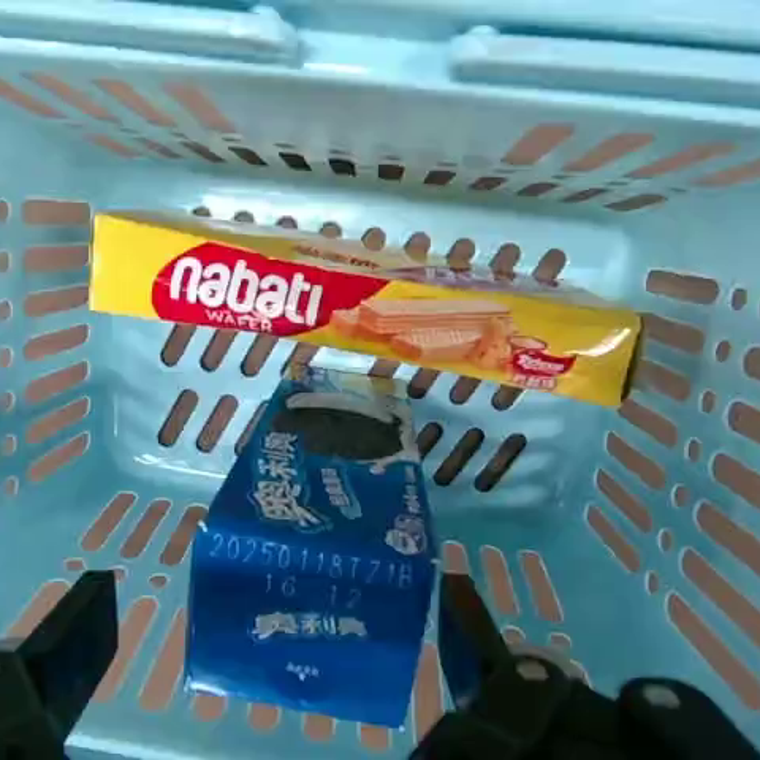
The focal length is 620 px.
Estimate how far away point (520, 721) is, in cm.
8.4
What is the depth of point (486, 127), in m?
0.159
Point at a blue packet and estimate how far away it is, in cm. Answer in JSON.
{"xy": [317, 556], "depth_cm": 15.4}
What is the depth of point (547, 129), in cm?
15.3
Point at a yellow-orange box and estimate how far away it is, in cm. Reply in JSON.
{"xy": [360, 307], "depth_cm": 21.3}
